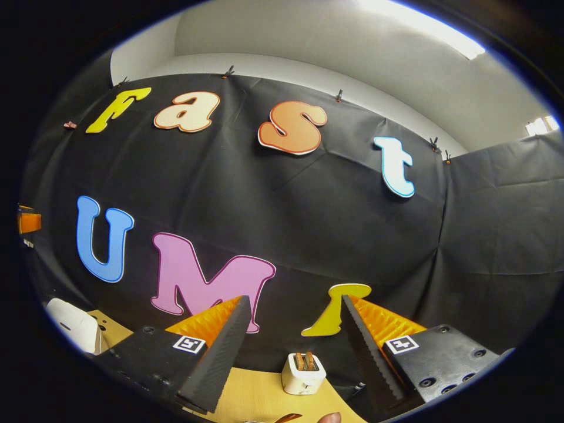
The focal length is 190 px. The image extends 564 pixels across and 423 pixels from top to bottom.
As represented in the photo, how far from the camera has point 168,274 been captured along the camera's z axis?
481 mm

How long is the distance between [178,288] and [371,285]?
63.7cm

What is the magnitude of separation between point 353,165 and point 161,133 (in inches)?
26.85

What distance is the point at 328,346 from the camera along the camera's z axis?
0.539 m

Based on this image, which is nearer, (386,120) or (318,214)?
(318,214)

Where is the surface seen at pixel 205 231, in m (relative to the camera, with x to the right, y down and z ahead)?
(-0.222, 0.063, 0.510)

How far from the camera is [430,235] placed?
0.561 m

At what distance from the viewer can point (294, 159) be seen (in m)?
0.566

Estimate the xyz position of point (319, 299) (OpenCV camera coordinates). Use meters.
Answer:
(0.119, 0.321, 0.537)

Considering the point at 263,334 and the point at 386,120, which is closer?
the point at 263,334

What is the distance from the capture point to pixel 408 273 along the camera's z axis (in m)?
0.548

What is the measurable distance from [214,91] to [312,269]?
846 mm

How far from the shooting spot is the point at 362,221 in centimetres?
55.1

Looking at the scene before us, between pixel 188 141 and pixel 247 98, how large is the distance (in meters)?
0.312

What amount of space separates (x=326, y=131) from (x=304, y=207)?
1.081ft

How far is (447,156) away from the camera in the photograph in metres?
0.669

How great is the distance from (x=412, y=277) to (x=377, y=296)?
0.532 feet

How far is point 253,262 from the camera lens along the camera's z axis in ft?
1.702

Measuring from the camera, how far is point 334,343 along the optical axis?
0.540m

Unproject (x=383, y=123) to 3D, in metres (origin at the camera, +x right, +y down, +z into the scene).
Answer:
(0.446, -0.451, 0.667)
